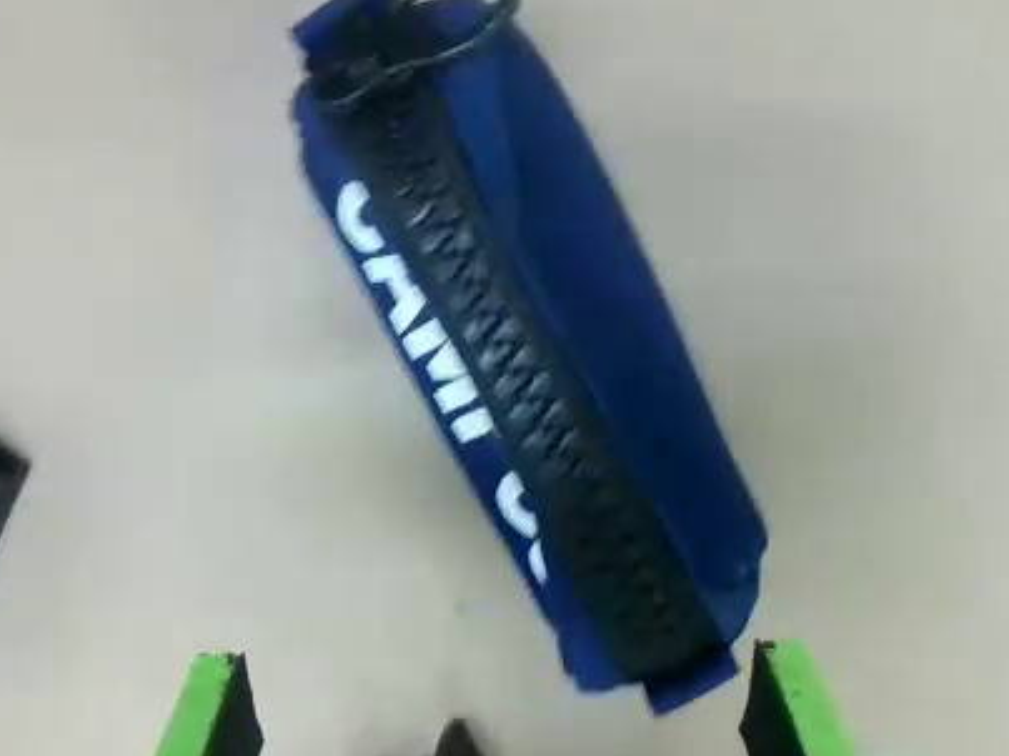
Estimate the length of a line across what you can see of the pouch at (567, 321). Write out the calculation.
Physical size ≈ 8.4 cm
Edges: (421, 390), (657, 279)
Size in pixels = √((657 − 421)² + (390 − 279)²) = 261 px
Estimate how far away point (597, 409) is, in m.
0.216
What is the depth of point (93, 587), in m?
0.332
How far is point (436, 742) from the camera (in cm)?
33.3
